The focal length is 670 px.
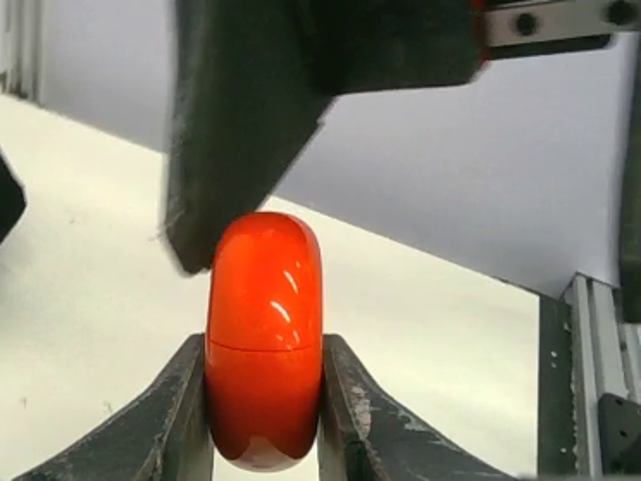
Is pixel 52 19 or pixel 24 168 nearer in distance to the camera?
pixel 24 168

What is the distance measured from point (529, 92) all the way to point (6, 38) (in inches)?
24.79

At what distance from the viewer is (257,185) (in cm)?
15.2

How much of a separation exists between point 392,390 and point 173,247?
44.9cm

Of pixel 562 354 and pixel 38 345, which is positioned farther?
pixel 562 354

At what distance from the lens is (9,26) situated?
32.21 inches

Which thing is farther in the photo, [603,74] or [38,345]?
[603,74]

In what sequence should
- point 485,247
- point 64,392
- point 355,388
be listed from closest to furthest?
point 355,388 < point 64,392 < point 485,247

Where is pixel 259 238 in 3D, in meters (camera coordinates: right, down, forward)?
(-0.011, 0.000, 0.114)

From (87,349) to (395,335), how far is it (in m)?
0.27

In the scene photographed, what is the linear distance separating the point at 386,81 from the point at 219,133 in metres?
0.06

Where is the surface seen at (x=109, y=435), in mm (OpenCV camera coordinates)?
(-29, 26, 88)

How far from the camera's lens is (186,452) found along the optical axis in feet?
0.29

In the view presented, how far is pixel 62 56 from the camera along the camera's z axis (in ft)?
2.76

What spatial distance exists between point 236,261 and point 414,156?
0.69 meters

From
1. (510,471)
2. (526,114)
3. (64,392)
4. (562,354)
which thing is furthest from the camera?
(526,114)

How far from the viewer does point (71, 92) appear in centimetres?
86.4

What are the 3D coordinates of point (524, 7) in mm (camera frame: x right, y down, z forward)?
(47, -54, 161)

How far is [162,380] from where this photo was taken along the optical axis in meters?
0.11

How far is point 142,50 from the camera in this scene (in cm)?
81.2

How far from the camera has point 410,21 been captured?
164mm

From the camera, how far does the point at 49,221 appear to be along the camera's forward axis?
61.8 centimetres

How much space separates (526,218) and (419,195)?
0.404 ft
